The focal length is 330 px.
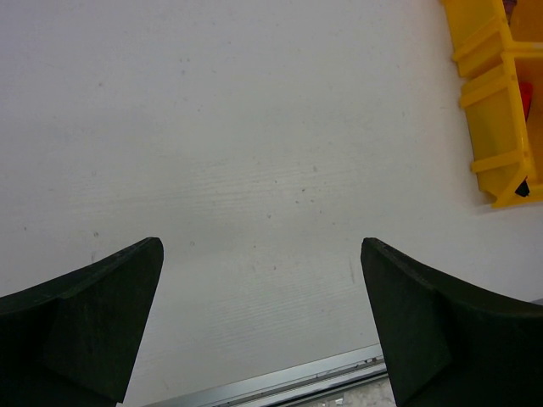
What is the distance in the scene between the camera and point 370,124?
40.6 cm

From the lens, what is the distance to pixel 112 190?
326mm

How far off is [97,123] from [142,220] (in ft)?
0.351

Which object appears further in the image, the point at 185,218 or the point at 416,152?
the point at 416,152

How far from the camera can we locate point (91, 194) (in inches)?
12.62

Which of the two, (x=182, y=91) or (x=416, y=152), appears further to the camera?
(x=416, y=152)

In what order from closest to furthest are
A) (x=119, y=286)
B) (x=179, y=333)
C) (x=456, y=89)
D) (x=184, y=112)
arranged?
(x=119, y=286) < (x=179, y=333) < (x=184, y=112) < (x=456, y=89)

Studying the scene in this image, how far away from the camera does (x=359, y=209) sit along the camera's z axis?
0.389 meters

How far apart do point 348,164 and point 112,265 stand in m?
0.326

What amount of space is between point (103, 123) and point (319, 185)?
0.775 ft

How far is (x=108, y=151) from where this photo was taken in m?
0.329

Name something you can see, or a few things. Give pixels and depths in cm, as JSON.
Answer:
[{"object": "table", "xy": [254, 127], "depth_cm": 36.9}]

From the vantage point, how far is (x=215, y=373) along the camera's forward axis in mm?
330

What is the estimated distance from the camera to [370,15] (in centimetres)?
42.5

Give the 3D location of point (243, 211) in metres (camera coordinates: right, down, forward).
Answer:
(-0.033, 0.004, 0.355)

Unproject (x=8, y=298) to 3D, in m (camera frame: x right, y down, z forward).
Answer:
(-0.065, 0.022, 0.081)

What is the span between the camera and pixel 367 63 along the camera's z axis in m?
0.415

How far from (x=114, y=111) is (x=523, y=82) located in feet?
1.702
